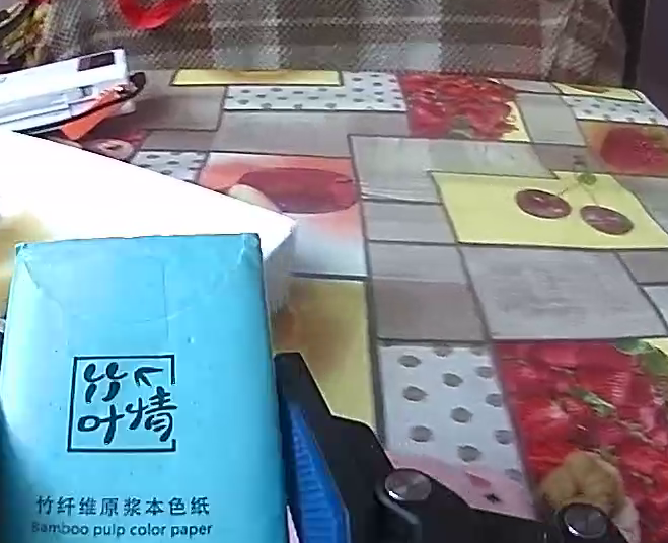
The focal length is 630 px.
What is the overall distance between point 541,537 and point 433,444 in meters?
0.145

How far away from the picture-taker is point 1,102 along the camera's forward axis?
0.414 meters

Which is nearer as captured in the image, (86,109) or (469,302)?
(469,302)

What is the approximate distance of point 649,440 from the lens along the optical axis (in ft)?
0.759

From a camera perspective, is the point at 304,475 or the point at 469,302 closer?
the point at 304,475

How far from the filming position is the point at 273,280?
10.42 inches

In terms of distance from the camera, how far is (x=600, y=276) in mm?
334

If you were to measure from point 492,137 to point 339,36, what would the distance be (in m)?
0.286

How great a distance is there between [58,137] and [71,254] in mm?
387

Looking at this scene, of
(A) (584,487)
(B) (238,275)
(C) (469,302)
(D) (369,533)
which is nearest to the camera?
(D) (369,533)

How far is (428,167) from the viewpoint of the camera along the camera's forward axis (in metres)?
0.439

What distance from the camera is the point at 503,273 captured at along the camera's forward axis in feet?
1.086

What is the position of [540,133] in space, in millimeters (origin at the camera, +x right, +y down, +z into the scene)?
(183, -110, 509)

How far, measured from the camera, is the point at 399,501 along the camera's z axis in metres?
0.082

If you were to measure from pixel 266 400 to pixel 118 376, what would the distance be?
0.082ft

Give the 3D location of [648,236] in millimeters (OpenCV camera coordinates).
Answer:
(211, -16, 376)

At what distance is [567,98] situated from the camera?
55.5cm

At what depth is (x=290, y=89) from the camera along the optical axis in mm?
545

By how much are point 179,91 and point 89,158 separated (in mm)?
239

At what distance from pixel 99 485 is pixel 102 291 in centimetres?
3.6

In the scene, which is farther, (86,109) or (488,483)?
(86,109)

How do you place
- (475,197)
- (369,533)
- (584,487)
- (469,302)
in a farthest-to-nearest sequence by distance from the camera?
(475,197), (469,302), (584,487), (369,533)

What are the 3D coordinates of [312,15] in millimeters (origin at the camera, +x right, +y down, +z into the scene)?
(-14, -293, 687)
